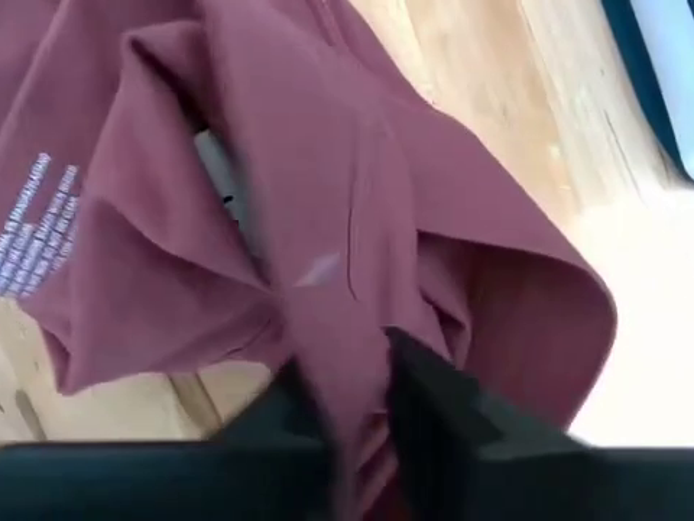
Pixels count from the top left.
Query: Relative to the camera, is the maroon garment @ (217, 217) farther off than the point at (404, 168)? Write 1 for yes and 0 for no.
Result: 0
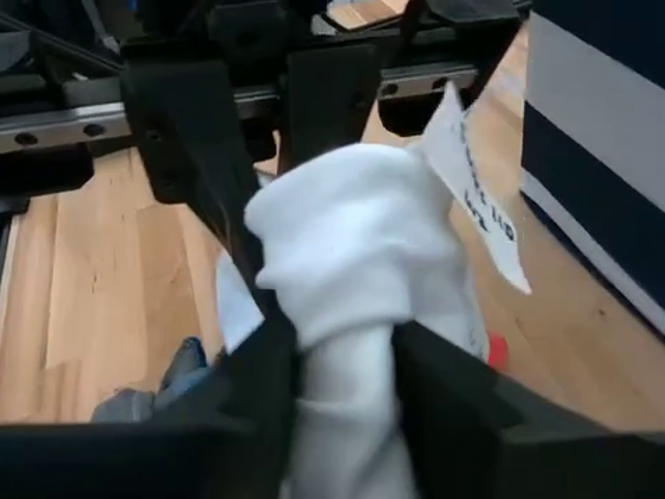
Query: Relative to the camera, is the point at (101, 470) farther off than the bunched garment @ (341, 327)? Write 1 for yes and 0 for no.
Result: 0
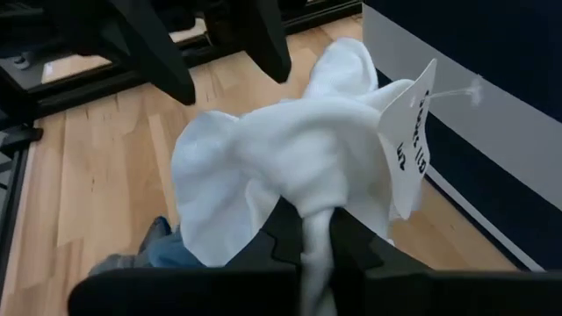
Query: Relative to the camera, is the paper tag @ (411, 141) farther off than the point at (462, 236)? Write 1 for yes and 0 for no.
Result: 0
